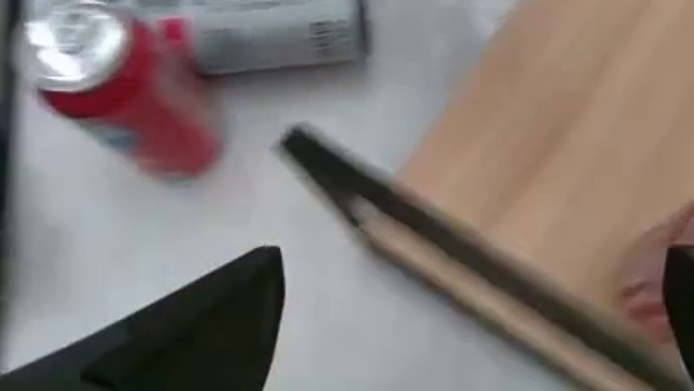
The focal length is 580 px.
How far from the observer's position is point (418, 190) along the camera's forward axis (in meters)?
0.32

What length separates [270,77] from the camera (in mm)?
412

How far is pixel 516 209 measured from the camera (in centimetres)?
31.2

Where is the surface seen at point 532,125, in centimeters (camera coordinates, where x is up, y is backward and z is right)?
(4.0, -32.4, 10.8)

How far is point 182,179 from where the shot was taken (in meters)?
0.40

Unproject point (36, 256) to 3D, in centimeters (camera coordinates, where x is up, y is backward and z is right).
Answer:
(-3.9, -40.2, -19.8)

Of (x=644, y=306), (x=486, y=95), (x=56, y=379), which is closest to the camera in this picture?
(x=56, y=379)

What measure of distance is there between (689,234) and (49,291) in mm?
371

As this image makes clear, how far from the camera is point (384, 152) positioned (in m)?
0.38

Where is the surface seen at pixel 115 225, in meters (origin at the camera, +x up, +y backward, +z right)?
(-0.019, -0.399, -0.148)

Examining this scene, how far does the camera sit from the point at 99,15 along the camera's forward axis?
30.3 cm

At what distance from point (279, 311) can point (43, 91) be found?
246 millimetres

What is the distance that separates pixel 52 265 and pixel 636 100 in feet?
1.24

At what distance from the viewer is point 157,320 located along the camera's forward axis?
0.251 ft

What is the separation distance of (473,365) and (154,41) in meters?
0.25

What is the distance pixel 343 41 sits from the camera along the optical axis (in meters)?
0.36

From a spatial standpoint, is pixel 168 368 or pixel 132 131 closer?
pixel 168 368

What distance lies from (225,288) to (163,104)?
0.26 m

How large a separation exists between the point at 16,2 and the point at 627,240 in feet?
1.54

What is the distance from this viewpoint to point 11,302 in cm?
39.6

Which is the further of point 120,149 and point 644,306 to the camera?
point 120,149

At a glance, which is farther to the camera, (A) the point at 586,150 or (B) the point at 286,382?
(B) the point at 286,382

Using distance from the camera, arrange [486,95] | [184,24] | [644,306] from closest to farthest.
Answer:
[644,306] < [486,95] < [184,24]
